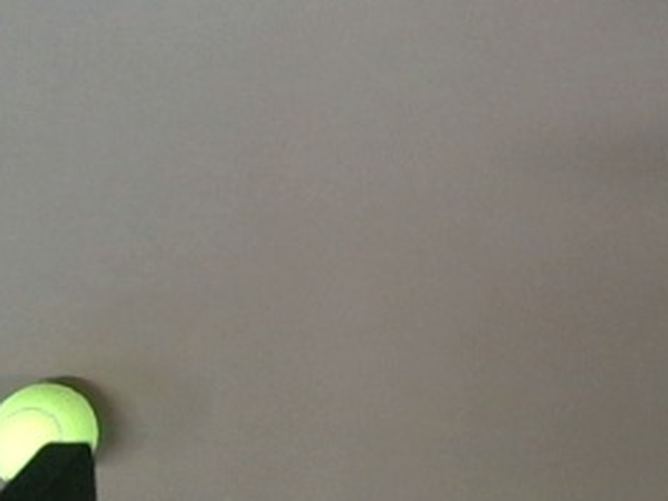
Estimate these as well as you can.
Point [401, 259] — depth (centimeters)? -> 62.6
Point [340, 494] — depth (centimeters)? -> 69.7
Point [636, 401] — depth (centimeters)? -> 64.1
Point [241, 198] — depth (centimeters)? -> 62.5
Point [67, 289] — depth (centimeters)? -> 66.6
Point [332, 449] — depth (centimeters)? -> 68.4
